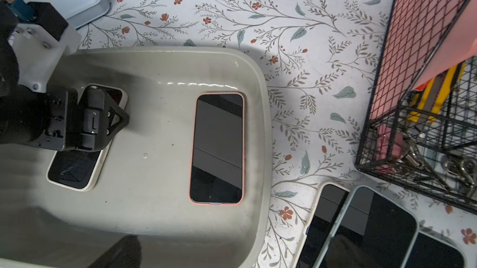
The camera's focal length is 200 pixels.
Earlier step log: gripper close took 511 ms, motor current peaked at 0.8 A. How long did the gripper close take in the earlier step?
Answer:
511 ms
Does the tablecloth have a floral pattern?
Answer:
Yes, it has a leaf and flower print.
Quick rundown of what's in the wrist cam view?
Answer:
A pale plastic tub sits on a floral tablecloth with phones in it, and a dark gripper reaches in from the left. More phones lie on the cloth outside the tub. A black wire basket holding assorted items is at the upper right.
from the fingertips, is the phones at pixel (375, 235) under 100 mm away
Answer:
No
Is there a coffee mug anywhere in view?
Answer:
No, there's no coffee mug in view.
